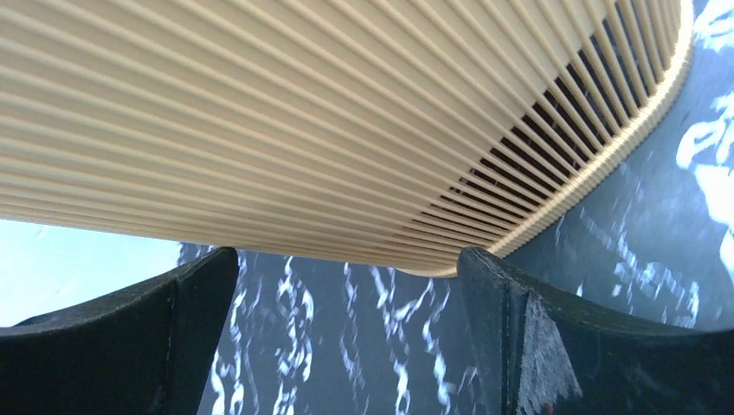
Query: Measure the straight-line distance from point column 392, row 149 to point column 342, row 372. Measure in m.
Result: 0.243 m
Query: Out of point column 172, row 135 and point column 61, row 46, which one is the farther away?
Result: Point column 172, row 135
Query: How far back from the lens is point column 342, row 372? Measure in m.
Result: 0.313 m
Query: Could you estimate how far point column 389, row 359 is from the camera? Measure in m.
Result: 0.284 m
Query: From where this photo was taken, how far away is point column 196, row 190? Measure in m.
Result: 0.116 m
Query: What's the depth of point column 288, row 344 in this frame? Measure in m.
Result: 0.360 m
